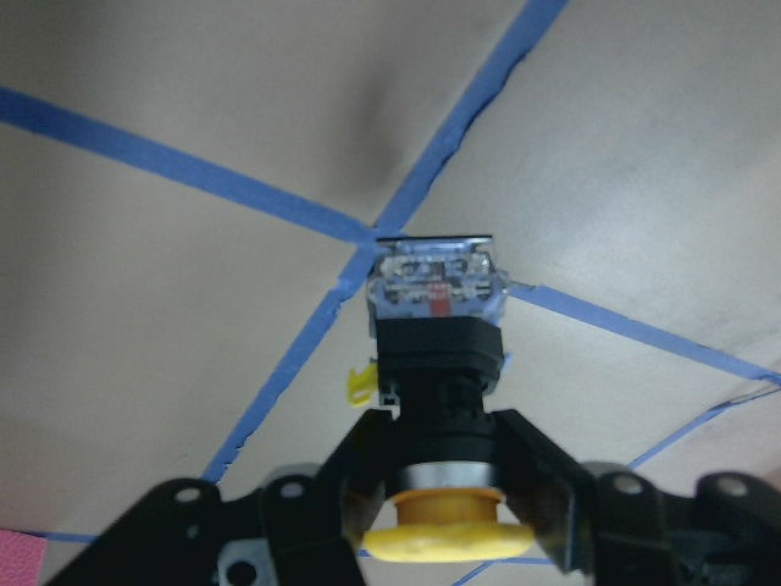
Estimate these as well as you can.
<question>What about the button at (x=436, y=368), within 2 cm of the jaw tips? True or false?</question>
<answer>false</answer>
